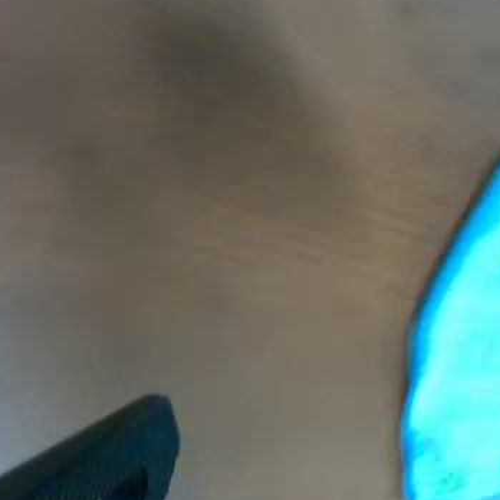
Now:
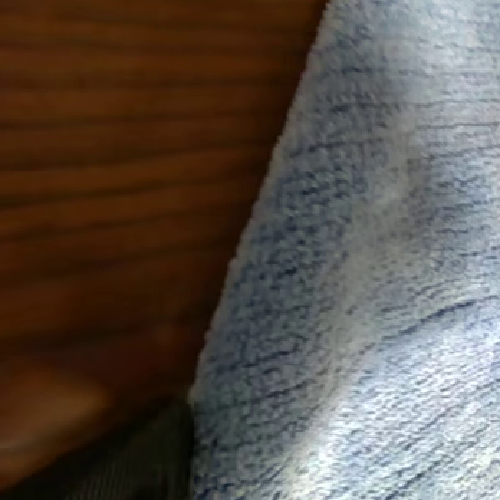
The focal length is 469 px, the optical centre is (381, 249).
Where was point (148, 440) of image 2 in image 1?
on the gripper
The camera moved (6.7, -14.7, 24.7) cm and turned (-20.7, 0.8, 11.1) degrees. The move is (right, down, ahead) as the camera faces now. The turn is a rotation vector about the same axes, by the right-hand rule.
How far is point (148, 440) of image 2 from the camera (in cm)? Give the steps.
Same point in image 1: it moves with the camera, so can't triangulate
Estimated depth ≈ 7.8 cm
